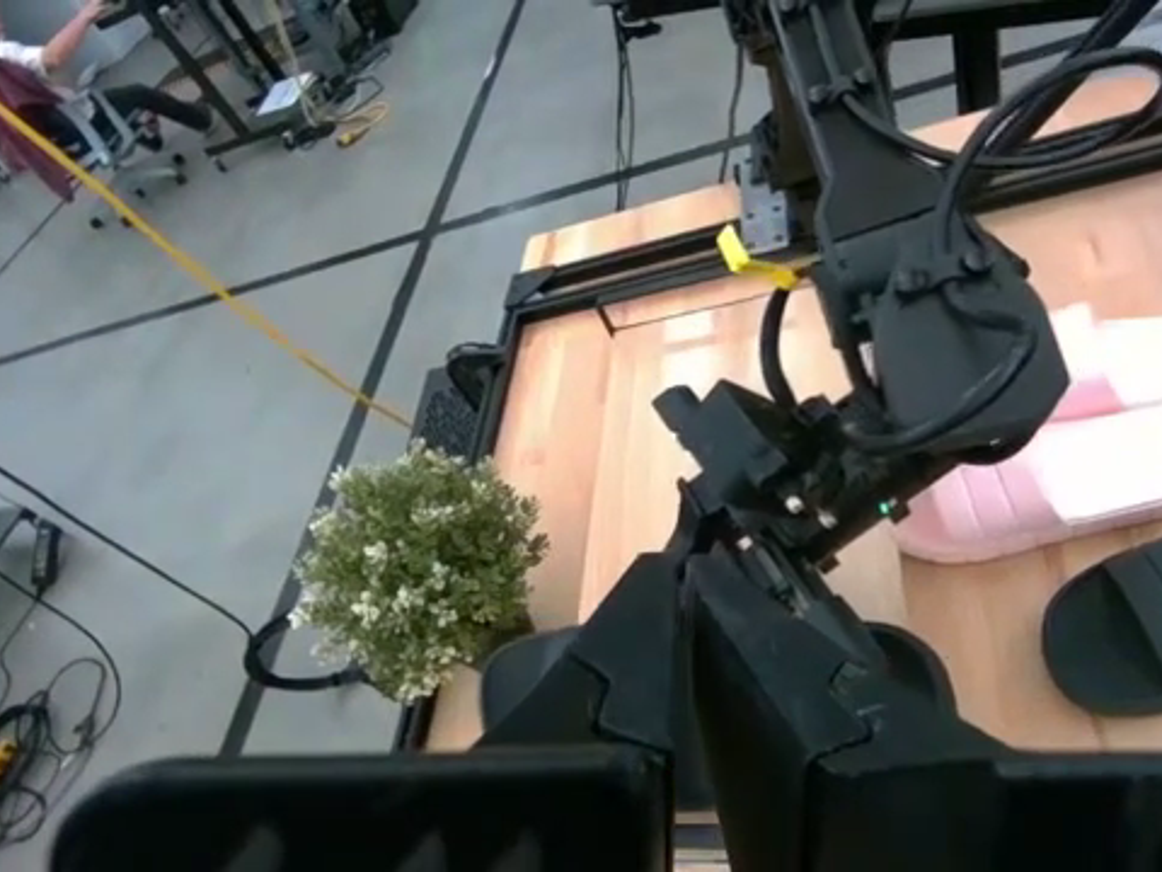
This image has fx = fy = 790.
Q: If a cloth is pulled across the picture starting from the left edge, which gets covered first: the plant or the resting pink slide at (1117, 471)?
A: the plant
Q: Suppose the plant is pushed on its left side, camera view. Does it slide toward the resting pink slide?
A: yes
